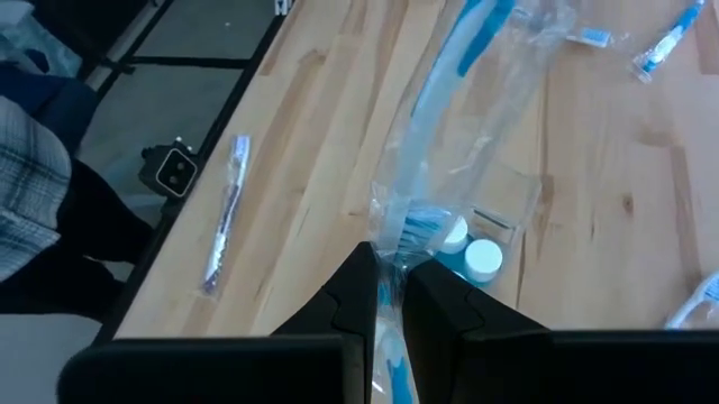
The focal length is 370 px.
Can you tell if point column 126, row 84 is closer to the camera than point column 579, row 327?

No.

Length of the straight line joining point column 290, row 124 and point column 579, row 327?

Close to 36.1 cm.

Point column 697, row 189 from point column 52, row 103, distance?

Roughly 144.9 cm in a straight line.

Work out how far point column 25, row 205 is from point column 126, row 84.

Roughly 168.0 cm in a straight line.

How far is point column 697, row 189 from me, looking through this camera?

Roughly 31.5 cm from the viewpoint.

